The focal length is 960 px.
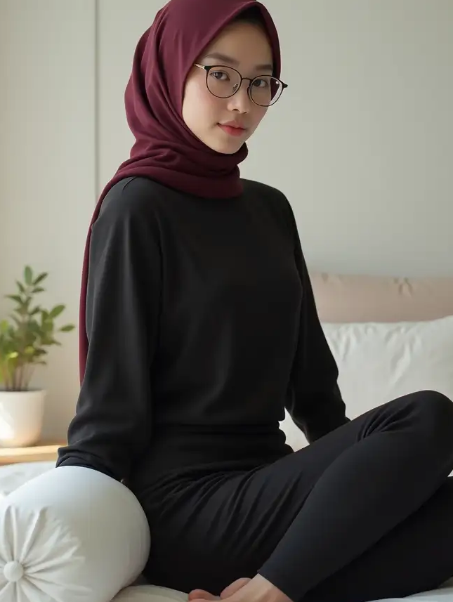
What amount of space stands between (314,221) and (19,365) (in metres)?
1.06

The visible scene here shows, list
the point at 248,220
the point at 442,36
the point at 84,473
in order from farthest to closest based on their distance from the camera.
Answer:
the point at 442,36 → the point at 248,220 → the point at 84,473

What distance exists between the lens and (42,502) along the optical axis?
1162 millimetres

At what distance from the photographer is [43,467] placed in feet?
7.13

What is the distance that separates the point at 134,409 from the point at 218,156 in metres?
0.43

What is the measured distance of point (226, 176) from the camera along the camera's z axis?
1559 mm

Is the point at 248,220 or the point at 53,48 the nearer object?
the point at 248,220

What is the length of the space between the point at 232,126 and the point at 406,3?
6.04 feet

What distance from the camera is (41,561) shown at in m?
1.15

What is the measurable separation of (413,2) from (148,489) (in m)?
2.22

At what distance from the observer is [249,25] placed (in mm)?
1492

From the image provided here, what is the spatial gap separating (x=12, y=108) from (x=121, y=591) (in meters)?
2.28

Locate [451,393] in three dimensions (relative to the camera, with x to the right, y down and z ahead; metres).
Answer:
(0.57, 0.23, 2.40)

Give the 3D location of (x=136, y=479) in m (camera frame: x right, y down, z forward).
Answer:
(-0.13, 0.26, 1.42)

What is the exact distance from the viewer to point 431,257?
3.11 metres

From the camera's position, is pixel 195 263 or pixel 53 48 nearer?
pixel 195 263

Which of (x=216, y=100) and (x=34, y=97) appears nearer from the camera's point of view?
(x=216, y=100)

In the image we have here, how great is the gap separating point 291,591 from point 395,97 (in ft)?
7.24

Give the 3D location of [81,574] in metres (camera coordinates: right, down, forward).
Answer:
(-0.17, 0.32, 1.13)

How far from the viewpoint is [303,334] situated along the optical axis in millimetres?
1687

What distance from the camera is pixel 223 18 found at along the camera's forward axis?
1.46 m

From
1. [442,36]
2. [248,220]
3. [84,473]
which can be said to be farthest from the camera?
[442,36]

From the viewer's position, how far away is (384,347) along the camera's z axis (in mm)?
2473
